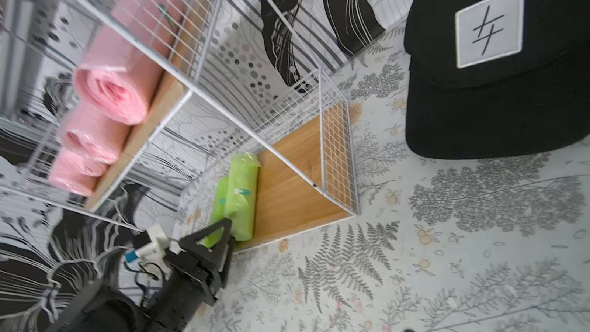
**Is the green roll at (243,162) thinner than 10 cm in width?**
yes

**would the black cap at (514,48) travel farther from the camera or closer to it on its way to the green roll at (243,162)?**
farther

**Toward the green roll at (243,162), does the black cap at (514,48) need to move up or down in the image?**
down

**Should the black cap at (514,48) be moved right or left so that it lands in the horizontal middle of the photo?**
left

